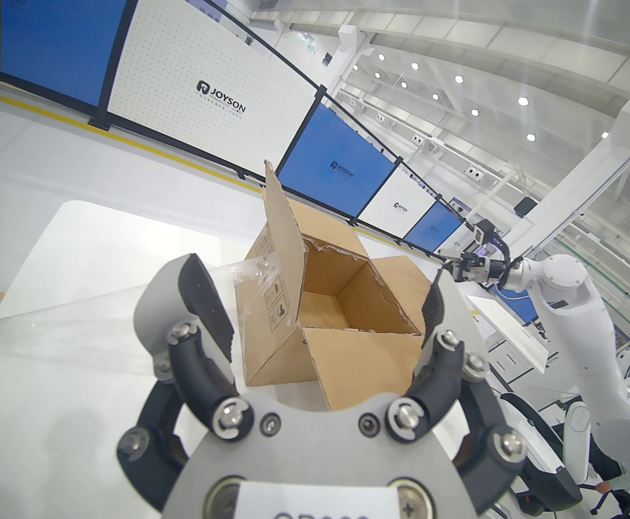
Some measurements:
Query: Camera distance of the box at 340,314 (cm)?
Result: 62.5 cm.
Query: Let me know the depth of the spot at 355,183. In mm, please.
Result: 2976 mm.
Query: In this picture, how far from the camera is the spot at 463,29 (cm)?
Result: 452.0 cm.
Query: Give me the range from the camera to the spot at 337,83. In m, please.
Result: 6.138 m.
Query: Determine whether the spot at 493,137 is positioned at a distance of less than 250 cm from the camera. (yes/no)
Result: No.
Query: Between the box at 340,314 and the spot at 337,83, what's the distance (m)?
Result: 7.372 m.
